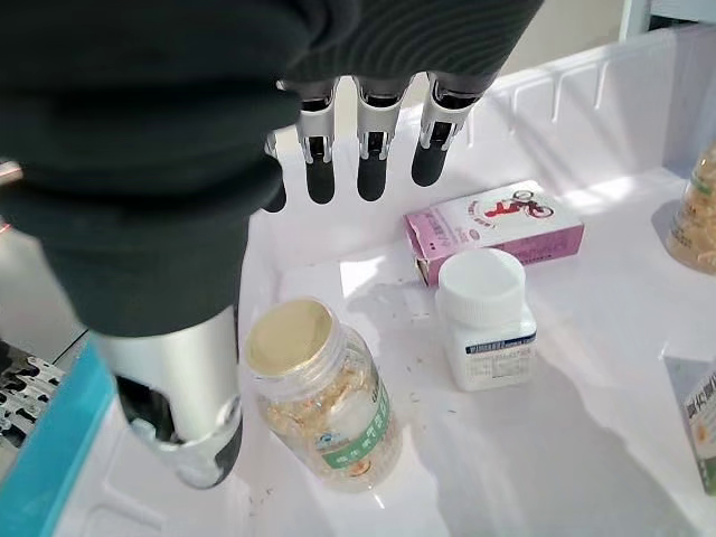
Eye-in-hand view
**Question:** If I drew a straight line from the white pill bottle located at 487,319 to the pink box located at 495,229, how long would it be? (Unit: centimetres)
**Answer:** 11 cm.

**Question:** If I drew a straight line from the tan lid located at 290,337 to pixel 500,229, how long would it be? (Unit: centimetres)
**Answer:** 18 cm.

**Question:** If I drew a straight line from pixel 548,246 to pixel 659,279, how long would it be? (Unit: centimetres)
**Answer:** 6 cm.

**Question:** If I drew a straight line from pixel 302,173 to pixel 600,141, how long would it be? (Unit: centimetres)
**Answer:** 23 cm.

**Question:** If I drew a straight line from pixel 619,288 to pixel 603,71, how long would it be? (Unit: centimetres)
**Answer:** 15 cm.

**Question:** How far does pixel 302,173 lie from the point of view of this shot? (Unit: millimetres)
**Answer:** 274 mm.

